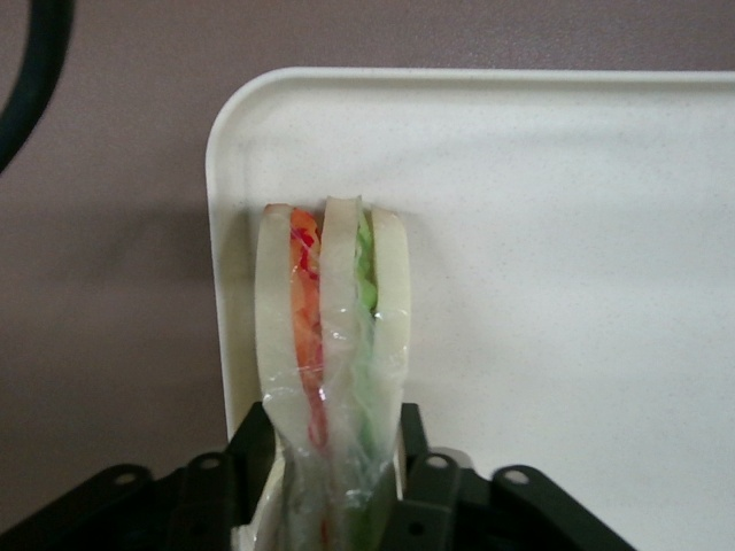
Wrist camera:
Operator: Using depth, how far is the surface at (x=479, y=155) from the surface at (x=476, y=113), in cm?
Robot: 1.5 centimetres
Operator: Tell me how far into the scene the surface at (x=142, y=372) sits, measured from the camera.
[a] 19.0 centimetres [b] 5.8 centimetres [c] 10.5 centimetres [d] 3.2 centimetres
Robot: [a]
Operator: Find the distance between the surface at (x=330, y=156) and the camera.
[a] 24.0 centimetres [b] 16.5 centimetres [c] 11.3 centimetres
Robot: [b]
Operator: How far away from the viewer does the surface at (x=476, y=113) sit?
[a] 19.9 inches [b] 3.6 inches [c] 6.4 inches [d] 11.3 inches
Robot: [c]
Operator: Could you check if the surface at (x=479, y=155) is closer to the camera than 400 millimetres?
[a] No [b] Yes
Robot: [b]
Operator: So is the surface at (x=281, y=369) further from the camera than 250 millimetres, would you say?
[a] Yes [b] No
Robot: [b]
